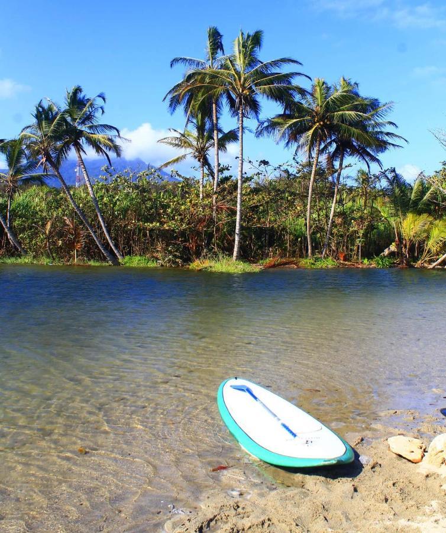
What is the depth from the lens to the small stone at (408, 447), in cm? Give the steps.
Edges: (387, 438), (424, 455)
Actual size across the view: about 33.5 cm
Apparent size = sqrt((424 - 387)^2 + (455 - 438)^2) = 41 px
Focal length: about 480 px
Distance from the camera = focal length * actual size / apparent size = 480 * 33.5 / 41 = 392.2 cm
